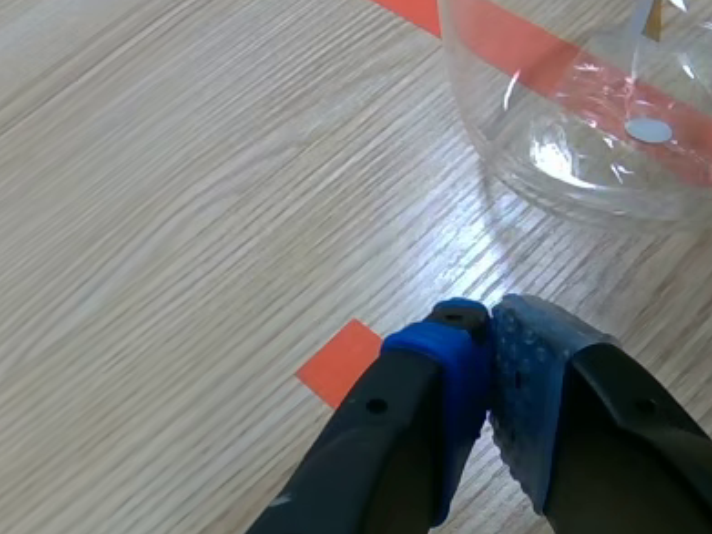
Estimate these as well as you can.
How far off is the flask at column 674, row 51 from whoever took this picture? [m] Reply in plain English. That's 0.191 m.
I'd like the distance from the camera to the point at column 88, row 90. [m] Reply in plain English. That's 0.263 m.
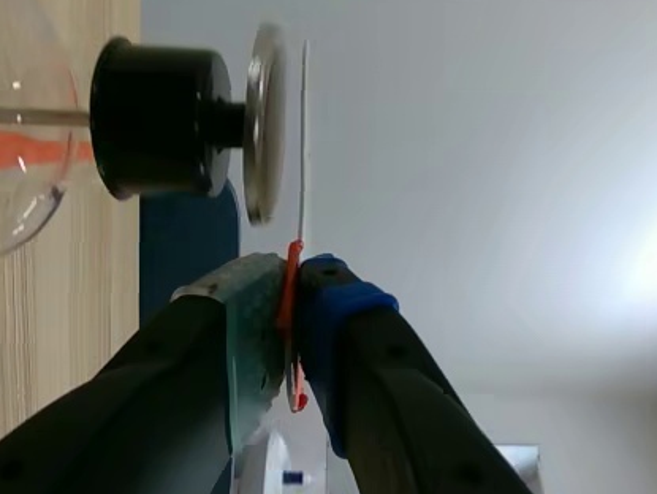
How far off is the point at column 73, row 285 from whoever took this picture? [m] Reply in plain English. That's 0.401 m.
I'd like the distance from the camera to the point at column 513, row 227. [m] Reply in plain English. That's 1.602 m.
